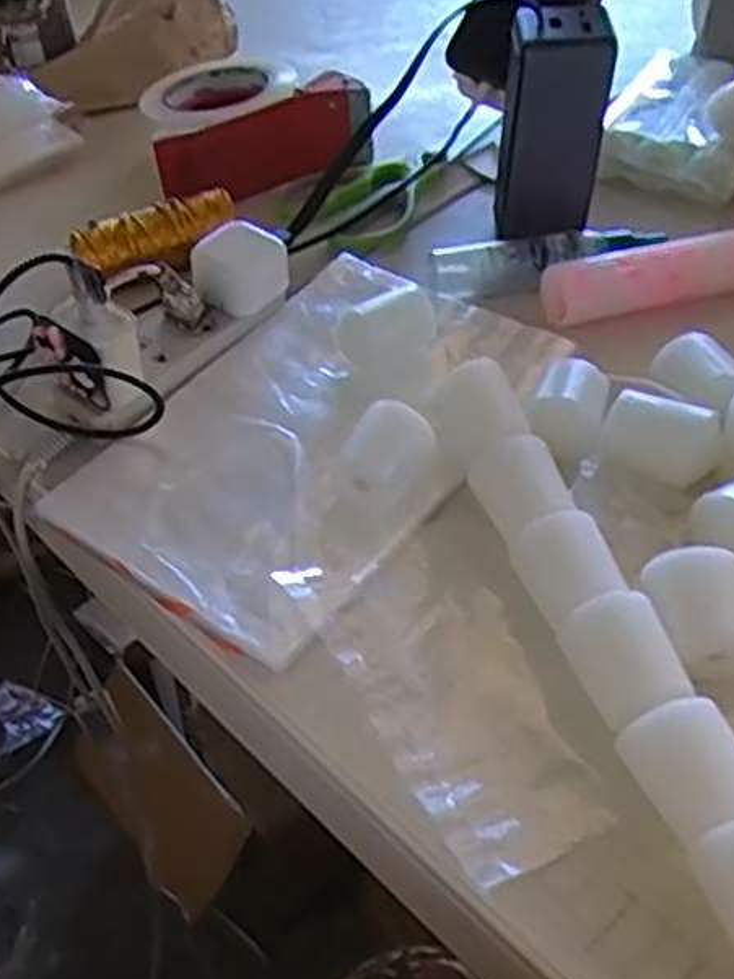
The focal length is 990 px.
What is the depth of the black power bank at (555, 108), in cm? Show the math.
Endpoints: (568, 6), (543, 236)
True size ≈ 13.5 cm
Size in pixels = √((568 − 543)² + (236 − 6)²) = 231 px
Depth = focal length × true size ÷ size in pixels = 990 × 13.5 ÷ 231 = 57.9 cm
